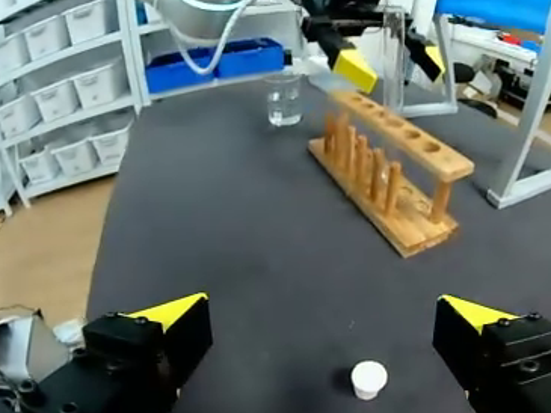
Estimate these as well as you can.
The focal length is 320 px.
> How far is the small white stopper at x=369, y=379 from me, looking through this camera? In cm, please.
16.7 cm
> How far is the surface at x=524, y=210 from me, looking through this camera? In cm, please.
29.3 cm
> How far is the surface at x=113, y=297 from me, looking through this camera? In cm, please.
27.3 cm
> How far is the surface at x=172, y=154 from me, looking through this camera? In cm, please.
50.6 cm
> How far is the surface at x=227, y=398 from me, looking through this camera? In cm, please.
19.2 cm
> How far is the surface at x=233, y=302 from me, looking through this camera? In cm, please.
26.2 cm
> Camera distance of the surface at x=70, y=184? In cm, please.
210.6 cm
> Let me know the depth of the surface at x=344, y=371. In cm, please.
19.8 cm
